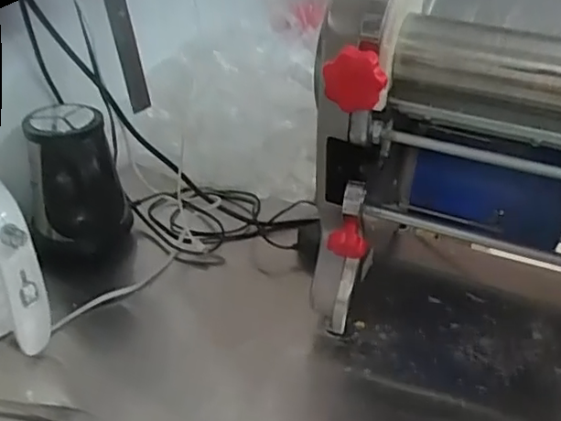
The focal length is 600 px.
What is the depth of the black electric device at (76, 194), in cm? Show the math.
Opposite edges: (45, 105), (93, 265)
Actual size ≈ 19.9 cm
Size in the image = √((93 − 45)² + (265 − 105)²) = 167 px
Depth = focal length × actual size / size in the image = 600 × 19.9 / 167 = 71.5 cm
